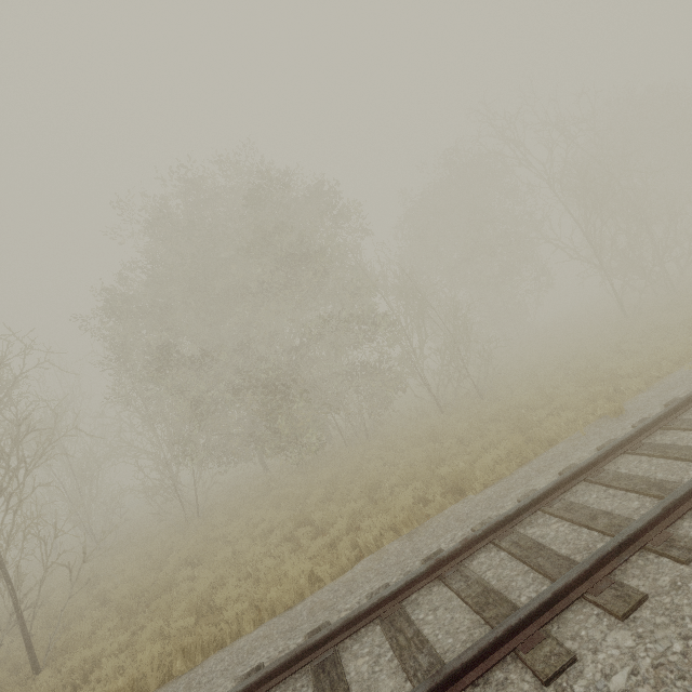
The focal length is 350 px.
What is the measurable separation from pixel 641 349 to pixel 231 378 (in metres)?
17.9

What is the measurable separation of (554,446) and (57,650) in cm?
1295

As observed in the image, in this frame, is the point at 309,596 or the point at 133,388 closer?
the point at 309,596

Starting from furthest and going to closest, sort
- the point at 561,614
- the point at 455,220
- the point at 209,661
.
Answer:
the point at 455,220
the point at 209,661
the point at 561,614

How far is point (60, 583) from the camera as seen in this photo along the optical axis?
14.9m

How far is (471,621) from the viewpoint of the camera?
13.2 ft

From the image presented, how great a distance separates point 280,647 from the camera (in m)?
4.94

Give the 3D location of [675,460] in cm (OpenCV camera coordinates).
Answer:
(503, 174, 529)

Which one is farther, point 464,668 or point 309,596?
point 309,596

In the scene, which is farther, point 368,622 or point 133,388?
point 133,388

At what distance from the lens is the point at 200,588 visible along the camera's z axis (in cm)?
807

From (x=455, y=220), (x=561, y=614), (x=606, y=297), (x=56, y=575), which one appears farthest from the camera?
(x=606, y=297)

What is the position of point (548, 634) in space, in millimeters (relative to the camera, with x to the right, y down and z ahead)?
(2008, 2855, 3428)

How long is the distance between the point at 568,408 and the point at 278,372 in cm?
1075

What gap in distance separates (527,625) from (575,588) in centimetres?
70

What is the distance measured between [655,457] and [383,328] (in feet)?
31.3

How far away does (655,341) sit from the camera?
1328 cm

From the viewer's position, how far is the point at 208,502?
60.4ft

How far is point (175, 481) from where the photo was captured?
1572 centimetres

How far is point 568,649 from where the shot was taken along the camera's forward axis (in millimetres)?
3213

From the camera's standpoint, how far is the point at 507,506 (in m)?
5.96

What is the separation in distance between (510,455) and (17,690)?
11912mm

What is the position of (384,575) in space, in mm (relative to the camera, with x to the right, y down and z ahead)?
(620, 3709, 5586)
